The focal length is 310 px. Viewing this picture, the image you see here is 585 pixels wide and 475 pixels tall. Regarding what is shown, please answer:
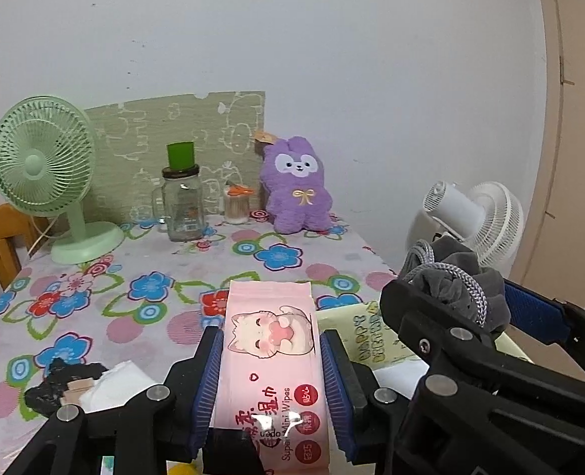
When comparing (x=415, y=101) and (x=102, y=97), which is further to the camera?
(x=415, y=101)

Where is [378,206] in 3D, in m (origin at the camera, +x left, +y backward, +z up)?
(-0.238, -0.829, 0.088)

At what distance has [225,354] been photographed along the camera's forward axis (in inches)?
4.24

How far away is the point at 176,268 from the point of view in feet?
1.589

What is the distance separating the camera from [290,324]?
122mm

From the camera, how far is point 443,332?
0.085 meters

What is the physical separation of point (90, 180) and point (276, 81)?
1.447ft

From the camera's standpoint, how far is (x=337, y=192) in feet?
2.559

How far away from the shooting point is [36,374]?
0.244 m

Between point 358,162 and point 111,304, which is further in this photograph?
point 358,162

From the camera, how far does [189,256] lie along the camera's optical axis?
52.1 centimetres

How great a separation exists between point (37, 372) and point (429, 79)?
3.340 feet

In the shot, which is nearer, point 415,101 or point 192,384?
point 192,384

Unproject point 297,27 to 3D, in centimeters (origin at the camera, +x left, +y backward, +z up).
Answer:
(-2.2, -58.3, 47.8)

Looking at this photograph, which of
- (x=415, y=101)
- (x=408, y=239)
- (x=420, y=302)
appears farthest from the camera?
(x=408, y=239)

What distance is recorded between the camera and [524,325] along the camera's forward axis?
0.113 m

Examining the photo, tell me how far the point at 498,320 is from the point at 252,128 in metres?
0.647

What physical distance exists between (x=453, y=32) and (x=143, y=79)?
2.751 ft

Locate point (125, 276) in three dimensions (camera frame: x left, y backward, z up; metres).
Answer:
(0.277, -0.455, -0.062)

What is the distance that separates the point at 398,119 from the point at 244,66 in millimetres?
411

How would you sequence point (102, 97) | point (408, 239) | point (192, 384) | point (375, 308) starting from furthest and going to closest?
point (408, 239), point (102, 97), point (375, 308), point (192, 384)

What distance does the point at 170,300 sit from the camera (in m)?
0.404

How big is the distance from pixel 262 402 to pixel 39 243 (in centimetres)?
76.1
